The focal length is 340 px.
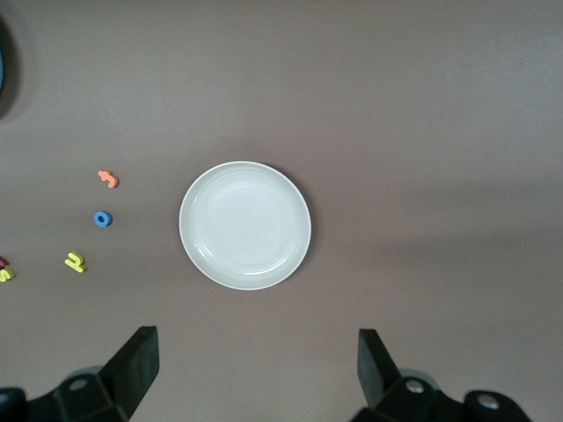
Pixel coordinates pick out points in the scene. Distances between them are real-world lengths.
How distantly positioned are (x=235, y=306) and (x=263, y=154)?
25.6 centimetres

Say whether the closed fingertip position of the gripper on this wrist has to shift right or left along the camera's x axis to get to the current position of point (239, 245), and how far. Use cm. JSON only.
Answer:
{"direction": "left", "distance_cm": 5.8}

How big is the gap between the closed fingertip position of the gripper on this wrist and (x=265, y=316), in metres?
0.417

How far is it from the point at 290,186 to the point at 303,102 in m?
0.120

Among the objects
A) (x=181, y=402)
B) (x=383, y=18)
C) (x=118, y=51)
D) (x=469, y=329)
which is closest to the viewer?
(x=383, y=18)

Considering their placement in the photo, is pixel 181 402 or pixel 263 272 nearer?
pixel 263 272

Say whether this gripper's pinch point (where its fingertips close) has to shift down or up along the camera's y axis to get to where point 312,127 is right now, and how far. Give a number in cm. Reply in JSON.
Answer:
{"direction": "up", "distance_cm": 18.1}

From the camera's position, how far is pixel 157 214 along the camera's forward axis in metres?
0.543

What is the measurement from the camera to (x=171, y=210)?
1.770ft

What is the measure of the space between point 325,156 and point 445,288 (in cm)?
27.5

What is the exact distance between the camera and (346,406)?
0.588 metres

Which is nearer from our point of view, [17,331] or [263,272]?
[263,272]

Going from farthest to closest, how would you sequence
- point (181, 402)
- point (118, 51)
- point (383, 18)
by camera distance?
point (181, 402) → point (118, 51) → point (383, 18)

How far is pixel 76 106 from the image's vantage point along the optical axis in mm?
516

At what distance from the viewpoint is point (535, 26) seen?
0.429 metres

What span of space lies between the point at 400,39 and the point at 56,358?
78.8 cm

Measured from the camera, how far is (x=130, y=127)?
0.514 metres

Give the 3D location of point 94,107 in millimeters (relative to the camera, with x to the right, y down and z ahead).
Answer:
(-288, -159, 513)

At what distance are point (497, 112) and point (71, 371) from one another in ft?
2.730

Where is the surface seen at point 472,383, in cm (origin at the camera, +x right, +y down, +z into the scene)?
(30.9, 28.1, 55.1)

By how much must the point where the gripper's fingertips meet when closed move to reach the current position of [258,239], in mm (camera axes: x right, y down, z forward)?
(-29, -17, 367)

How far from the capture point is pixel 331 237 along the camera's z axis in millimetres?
521

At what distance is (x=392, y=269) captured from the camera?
52.2 cm

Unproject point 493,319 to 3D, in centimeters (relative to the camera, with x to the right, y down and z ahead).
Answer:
(32.6, 16.7, 52.3)

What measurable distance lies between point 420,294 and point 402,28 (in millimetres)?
383

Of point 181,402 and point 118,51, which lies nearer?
point 118,51

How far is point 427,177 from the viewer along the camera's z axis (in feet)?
1.592
